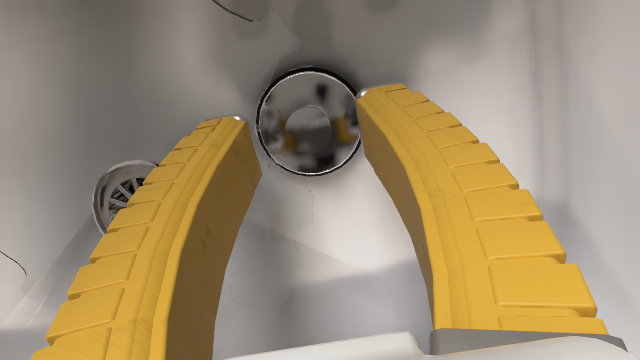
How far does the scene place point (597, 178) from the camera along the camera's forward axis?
179 mm

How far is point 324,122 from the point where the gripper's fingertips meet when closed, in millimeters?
15

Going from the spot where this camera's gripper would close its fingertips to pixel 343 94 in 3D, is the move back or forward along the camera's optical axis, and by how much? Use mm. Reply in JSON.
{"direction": "forward", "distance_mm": 29}

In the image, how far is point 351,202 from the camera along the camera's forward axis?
8.65 inches

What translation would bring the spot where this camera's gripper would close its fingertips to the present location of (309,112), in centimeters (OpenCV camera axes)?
(0.1, -1.2, 1.1)

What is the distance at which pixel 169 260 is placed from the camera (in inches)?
3.71

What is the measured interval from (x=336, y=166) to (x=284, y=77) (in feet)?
0.163

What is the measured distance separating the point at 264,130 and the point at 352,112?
0.142ft

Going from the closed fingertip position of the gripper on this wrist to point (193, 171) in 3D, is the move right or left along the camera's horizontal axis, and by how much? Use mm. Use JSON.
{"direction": "left", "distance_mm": 33}

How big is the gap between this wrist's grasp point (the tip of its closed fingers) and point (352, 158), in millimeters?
51

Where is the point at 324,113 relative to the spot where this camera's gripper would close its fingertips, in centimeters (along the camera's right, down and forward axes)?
(0.7, -1.2, 1.5)

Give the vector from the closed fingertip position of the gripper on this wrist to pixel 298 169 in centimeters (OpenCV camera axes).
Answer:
(-0.6, 1.2, 3.9)

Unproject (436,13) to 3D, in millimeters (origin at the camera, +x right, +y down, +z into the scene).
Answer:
(55, -78, 195)

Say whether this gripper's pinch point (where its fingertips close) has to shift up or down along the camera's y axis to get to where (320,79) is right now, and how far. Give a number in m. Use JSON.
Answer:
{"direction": "up", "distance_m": 0.030}

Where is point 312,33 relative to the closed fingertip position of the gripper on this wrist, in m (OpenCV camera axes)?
(0.002, -0.052, 0.031)

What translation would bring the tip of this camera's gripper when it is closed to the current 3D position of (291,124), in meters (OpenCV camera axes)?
(-0.007, -0.007, 0.012)

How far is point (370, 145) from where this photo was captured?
0.500ft

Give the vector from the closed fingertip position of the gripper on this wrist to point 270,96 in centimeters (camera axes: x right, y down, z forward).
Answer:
(-1.8, -2.2, 3.0)

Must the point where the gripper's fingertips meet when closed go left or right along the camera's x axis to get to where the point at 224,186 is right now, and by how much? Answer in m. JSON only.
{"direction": "left", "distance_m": 0.026}

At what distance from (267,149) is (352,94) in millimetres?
49
